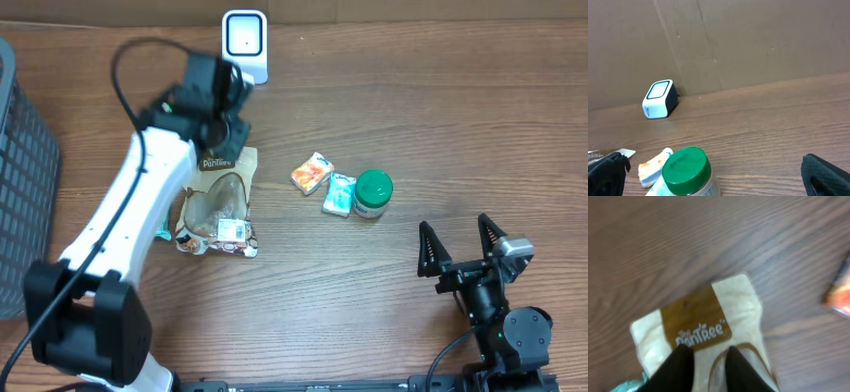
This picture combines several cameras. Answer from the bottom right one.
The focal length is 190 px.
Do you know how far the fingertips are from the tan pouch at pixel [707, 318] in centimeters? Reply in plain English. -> Distance from the fingertips to the tan pouch at pixel [707, 318]: 11.3 cm.
